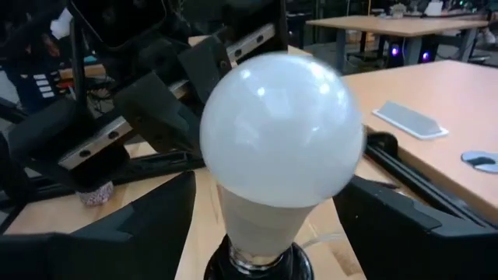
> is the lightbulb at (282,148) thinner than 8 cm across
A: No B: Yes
B
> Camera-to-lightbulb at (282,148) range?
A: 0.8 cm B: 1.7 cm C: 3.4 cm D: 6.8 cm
D
